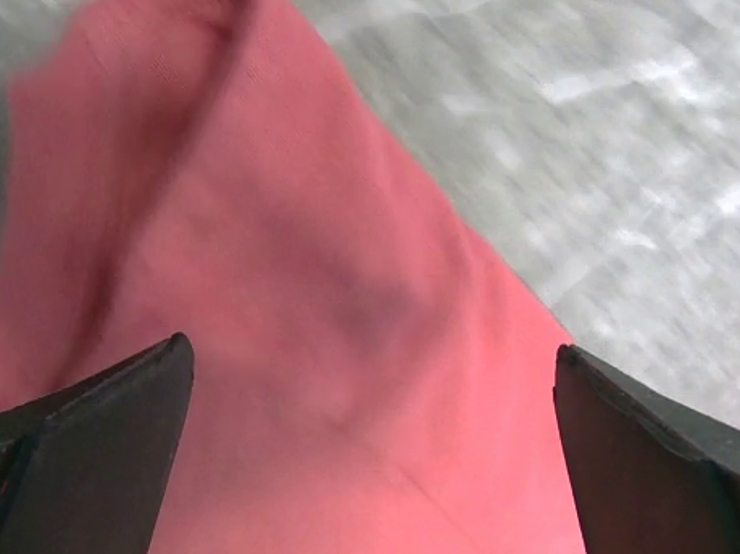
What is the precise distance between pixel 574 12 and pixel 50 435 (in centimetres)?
20.4

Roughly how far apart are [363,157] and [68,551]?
0.12 meters

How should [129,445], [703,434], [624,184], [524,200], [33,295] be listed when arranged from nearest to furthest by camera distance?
1. [703,434]
2. [129,445]
3. [33,295]
4. [524,200]
5. [624,184]

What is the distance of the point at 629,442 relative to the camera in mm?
99

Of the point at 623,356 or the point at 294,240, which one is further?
the point at 623,356

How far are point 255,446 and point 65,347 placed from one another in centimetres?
6.5

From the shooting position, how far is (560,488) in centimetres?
31.5

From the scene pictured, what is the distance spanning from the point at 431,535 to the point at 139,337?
0.532ft

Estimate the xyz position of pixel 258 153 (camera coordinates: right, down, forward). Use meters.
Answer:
(-0.027, -0.031, 0.158)

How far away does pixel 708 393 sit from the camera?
372 mm

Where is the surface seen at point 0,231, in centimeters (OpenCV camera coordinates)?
(-8.5, -1.1, 14.9)

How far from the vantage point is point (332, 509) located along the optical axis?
0.23 meters

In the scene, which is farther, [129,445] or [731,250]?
[731,250]

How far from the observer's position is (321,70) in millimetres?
159

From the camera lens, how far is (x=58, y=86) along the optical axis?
0.14 m

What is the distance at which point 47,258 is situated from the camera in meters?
0.15

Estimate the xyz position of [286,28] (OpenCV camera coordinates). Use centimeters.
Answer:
(-2.0, -6.0, 15.2)

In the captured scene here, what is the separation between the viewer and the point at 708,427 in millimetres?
92

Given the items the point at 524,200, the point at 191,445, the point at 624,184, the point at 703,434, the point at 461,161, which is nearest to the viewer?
the point at 703,434

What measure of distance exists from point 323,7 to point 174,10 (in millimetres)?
41

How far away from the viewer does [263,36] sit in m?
0.15

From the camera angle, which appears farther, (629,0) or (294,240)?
(629,0)

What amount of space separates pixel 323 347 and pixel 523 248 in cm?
9.3
